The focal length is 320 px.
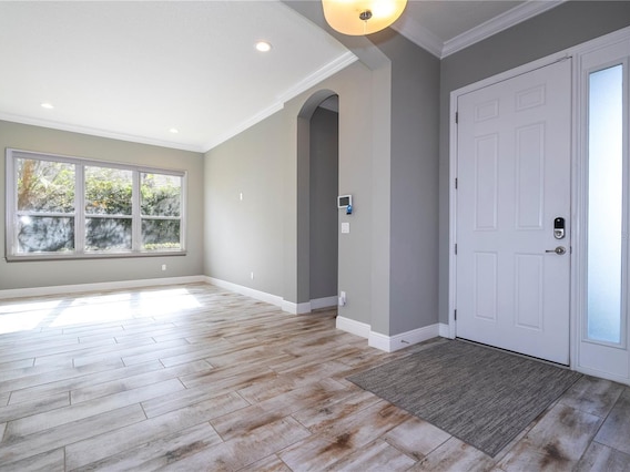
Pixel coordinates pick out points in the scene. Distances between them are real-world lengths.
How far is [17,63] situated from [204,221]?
4.00 metres

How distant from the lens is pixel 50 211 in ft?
18.0

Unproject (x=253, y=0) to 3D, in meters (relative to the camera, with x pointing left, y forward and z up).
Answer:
(0.51, 2.64, 1.95)

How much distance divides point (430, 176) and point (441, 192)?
21 cm

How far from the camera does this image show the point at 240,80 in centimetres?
401

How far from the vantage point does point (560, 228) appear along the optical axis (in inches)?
103

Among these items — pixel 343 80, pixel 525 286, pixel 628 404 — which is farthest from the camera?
pixel 343 80

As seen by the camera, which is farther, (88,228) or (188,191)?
(188,191)

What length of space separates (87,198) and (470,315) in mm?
6494

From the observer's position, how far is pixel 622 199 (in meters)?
2.34

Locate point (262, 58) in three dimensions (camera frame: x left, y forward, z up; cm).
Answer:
(58, 351, 195)

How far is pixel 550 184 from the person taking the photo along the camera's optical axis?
8.81 feet

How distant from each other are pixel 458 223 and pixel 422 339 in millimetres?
1223

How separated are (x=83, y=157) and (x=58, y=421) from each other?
5437 millimetres

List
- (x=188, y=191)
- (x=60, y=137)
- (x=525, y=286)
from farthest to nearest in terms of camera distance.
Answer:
(x=188, y=191) → (x=60, y=137) → (x=525, y=286)

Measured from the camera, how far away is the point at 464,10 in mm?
2784

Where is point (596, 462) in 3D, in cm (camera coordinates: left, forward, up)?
(-132, 155, -107)

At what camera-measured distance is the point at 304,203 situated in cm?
431

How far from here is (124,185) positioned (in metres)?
6.25

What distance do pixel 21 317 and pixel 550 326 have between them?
5773 mm

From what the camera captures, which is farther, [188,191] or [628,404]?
[188,191]

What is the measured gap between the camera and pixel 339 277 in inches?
143

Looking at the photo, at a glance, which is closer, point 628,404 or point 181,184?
point 628,404
